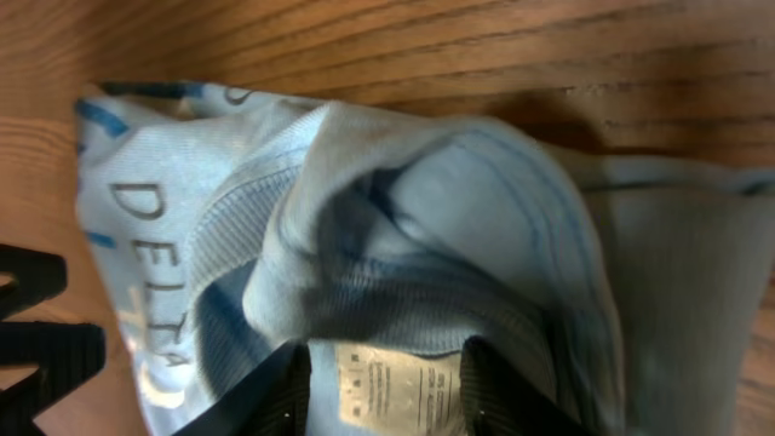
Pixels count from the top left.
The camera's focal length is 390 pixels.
Query: Forward gap along the gripper's axis between gripper tips and the cloth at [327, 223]? (Unit: mm) Just the number.
Result: 11
Query: How much reach is still needed along the approach axis to get level with the small tag? (Unit: mm) Just the number.
Result: 5
Query: What is the two-direction offset between the gripper axis and the small tag? (Unit: mm) Just the number. Positive means right and down.
Result: [4, 15]
Query: sideways and vertical correction to aim the gripper at the cloth? (Unit: mm) Just the number. Positive means right and down.
Result: [-13, -32]
